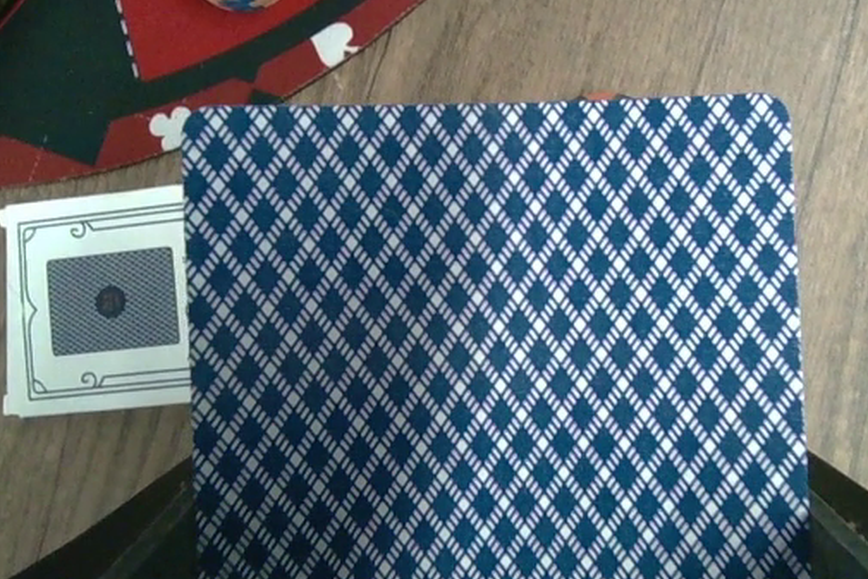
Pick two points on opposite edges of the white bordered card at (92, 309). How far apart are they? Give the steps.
Actual size ≈ 6.3 cm
Endpoints: (88, 196), (97, 409)
Size in pixels = sqrt((97 - 88)^2 + (409 - 196)^2) = 213 px
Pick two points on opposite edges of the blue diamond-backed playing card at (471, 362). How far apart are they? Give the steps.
Actual size ≈ 6.1 cm
Endpoints: (194, 369), (800, 355)
Size in pixels = sqrt((800 - 194)^2 + (369 - 355)^2) = 606 px
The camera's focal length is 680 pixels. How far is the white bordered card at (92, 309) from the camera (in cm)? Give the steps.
Distance from the camera = focal length * actual size / size in pixels = 680 * 6.3 / 213 = 20.1 cm
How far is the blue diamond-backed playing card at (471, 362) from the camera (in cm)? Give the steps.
Distance from the camera = focal length * actual size / size in pixels = 680 * 6.1 / 606 = 6.8 cm
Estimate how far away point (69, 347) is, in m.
0.198
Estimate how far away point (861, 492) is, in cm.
6.8
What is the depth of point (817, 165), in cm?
20.3
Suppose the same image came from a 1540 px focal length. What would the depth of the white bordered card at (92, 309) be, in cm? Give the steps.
Distance from the camera = focal length * actual size / size in pixels = 1540 * 6.3 / 213 = 45.5 cm
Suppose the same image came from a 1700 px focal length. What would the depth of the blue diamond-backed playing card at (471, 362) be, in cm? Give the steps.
Distance from the camera = focal length * actual size / size in pixels = 1700 * 6.1 / 606 = 17.1 cm
